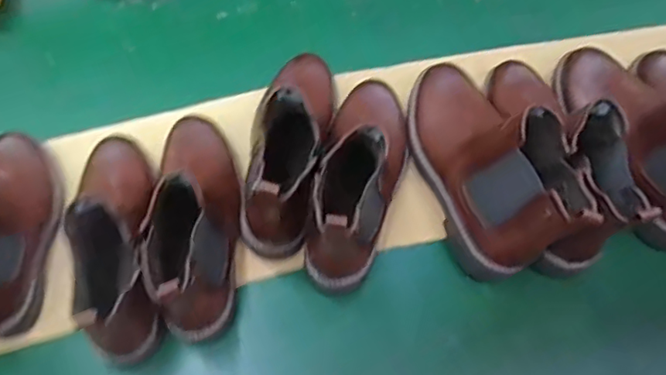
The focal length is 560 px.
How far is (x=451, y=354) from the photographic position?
632 mm

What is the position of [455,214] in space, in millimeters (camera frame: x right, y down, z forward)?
(136, 31, 633)

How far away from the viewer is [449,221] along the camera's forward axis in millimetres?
646

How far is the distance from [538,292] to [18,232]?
58.1cm

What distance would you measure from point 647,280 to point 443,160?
0.903 feet

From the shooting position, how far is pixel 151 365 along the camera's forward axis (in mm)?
586

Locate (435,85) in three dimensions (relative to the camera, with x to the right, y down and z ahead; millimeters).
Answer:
(126, -125, 712)

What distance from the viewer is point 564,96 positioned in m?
0.750

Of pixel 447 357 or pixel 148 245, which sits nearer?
pixel 148 245

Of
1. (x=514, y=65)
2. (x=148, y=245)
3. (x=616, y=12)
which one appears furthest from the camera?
(x=616, y=12)

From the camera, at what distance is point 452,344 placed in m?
0.635

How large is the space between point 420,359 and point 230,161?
31.6 centimetres

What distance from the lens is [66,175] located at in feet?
2.169

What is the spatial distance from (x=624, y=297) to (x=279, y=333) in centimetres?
39.6

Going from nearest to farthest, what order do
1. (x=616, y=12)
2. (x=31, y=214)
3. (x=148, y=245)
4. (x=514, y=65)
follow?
(x=148, y=245) < (x=31, y=214) < (x=514, y=65) < (x=616, y=12)

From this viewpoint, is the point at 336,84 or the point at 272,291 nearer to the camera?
the point at 272,291

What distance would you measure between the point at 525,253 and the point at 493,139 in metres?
0.117

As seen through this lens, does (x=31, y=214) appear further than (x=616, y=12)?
No

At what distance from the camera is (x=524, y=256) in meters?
0.573

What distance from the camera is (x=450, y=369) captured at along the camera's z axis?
24.74 inches

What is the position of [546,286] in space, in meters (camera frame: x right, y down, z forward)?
(0.242, 0.113, 0.653)

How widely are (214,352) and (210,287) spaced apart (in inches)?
3.43

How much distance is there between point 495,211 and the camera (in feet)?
1.914
